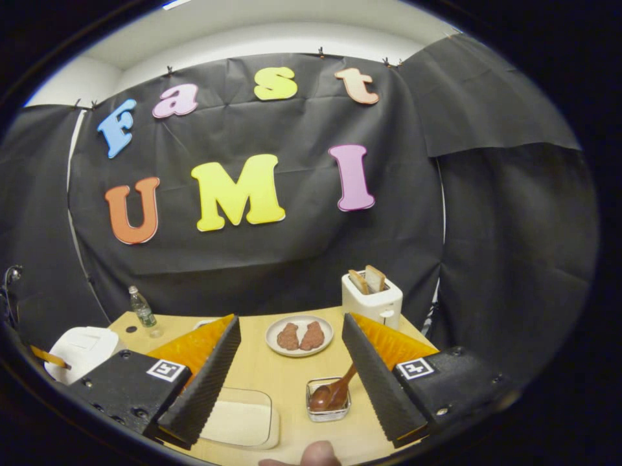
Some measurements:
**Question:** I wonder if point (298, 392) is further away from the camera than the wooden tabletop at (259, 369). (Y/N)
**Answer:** N

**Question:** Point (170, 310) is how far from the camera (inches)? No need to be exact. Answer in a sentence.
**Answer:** In this image, the depth of point (170, 310) is roughly 28 in.

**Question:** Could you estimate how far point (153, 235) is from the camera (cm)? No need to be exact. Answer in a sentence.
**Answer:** The estimated depth of point (153, 235) from the camera is 68 cm.

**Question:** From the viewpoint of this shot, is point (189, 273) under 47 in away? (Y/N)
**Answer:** Y

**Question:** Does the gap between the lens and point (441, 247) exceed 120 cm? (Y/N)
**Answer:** N

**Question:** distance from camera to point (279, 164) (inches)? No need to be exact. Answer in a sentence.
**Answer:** The distance between the lens and point (279, 164) is 31 in.

